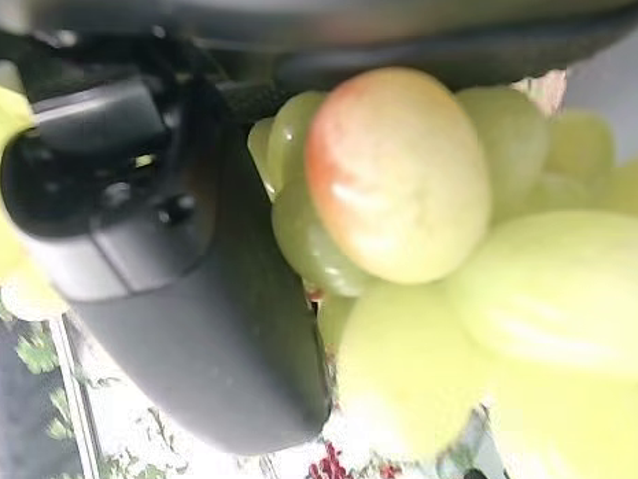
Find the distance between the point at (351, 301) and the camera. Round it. It's roughly 8 cm from the lens.
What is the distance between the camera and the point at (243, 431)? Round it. I'd say 8 cm.
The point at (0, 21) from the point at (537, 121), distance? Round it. About 7 cm apart.
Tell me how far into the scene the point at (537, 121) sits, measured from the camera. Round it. Approximately 6 cm.
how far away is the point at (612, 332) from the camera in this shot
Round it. Maybe 5 cm.
